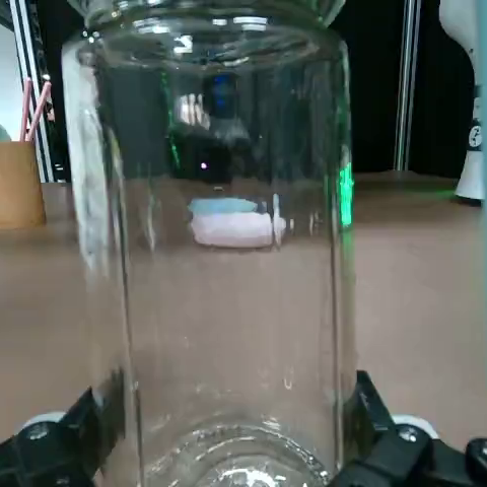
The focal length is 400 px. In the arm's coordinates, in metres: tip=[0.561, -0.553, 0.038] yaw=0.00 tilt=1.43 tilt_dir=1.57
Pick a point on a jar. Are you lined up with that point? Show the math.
Jar: pixel (209, 117)
Spot straight below the gripper: (243, 457)
Offset right in the picture ≈ -0.001 m
Offset up in the picture ≈ -0.025 m, ignoring height (the point only appears above the landing spot because of the viewpoint)
Picture right, in the arm's axes = (cos(yaw), sin(yaw)) = (cos(0.00), sin(0.00)) = (1.000, 0.000)
Picture up, in the arm's axes = (-sin(yaw), cos(yaw)) = (0.000, 1.000)
Move = offset right × picture right + offset up × picture up = -0.001 × (1.000, 0.000) + (-0.025) × (0.000, 1.000) = (-0.001, -0.025) m
Goal = tip + move = (0.561, -0.553) + (-0.001, -0.025) = (0.560, -0.578) m
Distance to move = √((-0.001)² + (-0.025)²) = 0.025 m
Lined up (within 0.02 m)? 0.025 ≥ 0.02, so no
